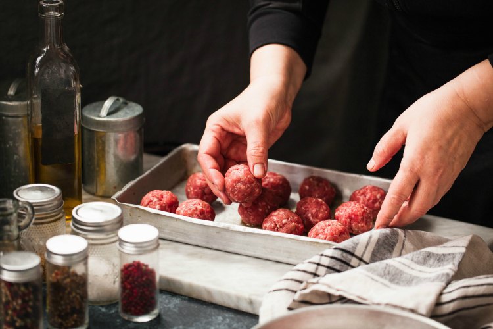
Input: Let me know the length of the glass spice jar at column 100, row 248. [cm]
Output: approx. 9.6 cm
Input: whats closer to the camera the galvanized metal canister at column 112, row 145 or the glass spice jar at column 100, row 248
Output: the glass spice jar
Input: Is the width of the galvanized metal canister at column 112, row 145 above 10 cm? Reply YES or NO.
Output: NO
